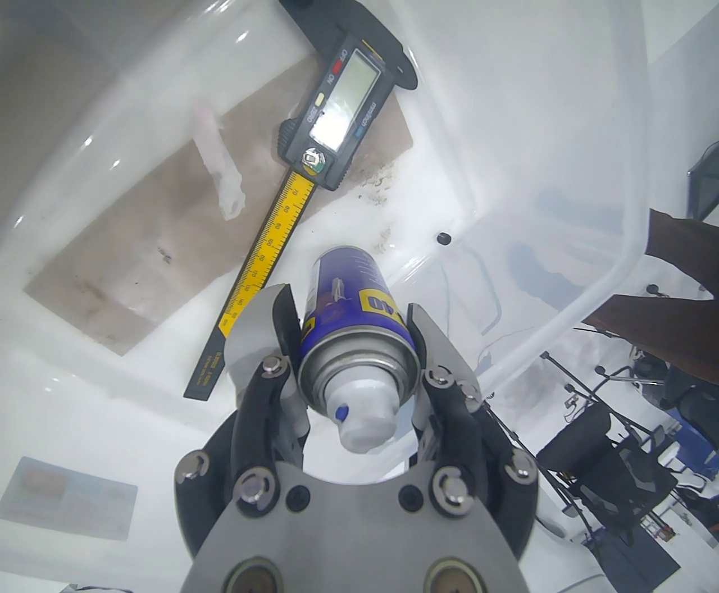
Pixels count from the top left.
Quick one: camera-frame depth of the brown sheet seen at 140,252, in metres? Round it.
approximately 0.14 m
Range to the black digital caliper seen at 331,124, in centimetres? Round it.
approximately 12 cm
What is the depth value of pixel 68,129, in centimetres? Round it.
approximately 10 cm
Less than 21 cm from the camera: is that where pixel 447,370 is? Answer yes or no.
yes
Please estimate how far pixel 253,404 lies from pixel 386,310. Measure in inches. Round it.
approximately 2 in
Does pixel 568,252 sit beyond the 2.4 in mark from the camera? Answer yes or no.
yes
